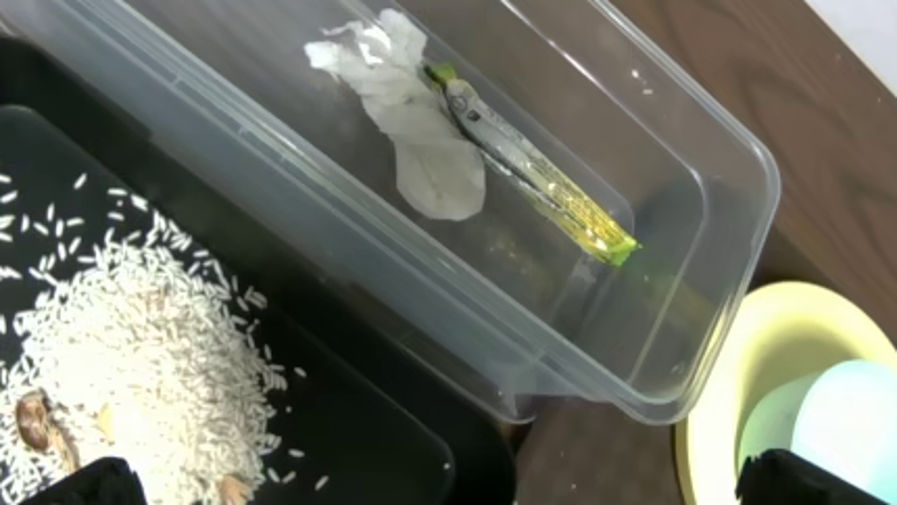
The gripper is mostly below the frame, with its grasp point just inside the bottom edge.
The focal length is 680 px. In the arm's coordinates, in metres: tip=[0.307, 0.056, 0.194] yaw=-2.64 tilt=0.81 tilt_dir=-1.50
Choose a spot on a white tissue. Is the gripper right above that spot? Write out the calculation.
White tissue: at (399, 113)
Spot straight below the gripper: (234, 451)
Error right in the image ~ 0.052 m
Error up in the image ~ 0.143 m
Image right, in the arm's axes = (cos(yaw), sin(yaw)) = (cos(-2.64), sin(-2.64)) = (-0.877, -0.481)
Image up, in the arm's axes = (-sin(yaw), cos(yaw)) = (0.481, -0.877)
Move = error right * image right + error up * image up = 0.052 * (-0.877, -0.481) + 0.143 * (0.481, -0.877) = (0.023, -0.150) m
New position = tip + move = (0.307, 0.056) + (0.023, -0.150) = (0.330, -0.094) m
Distance to move = sqrt(0.023**2 + (-0.150)**2) = 0.152 m
Lined up (within 0.02 m)? 0.152 >= 0.02, so no
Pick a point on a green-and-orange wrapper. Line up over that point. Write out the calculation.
Green-and-orange wrapper: at (537, 188)
Spot straight below the gripper: (234, 451)
Error right in the image ~ 0.119 m
Error up in the image ~ 0.118 m
Image right, in the arm's axes = (cos(yaw), sin(yaw)) = (cos(-2.64), sin(-2.64)) = (-0.877, -0.481)
Image up, in the arm's axes = (-sin(yaw), cos(yaw)) = (0.481, -0.877)
Move = error right * image right + error up * image up = 0.119 * (-0.877, -0.481) + 0.118 * (0.481, -0.877) = (-0.048, -0.161) m
New position = tip + move = (0.307, 0.056) + (-0.048, -0.161) = (0.259, -0.105) m
Distance to move = sqrt((-0.048)**2 + (-0.161)**2) = 0.168 m
Lined up already (within 0.02 m)? 0.168 >= 0.02, so no
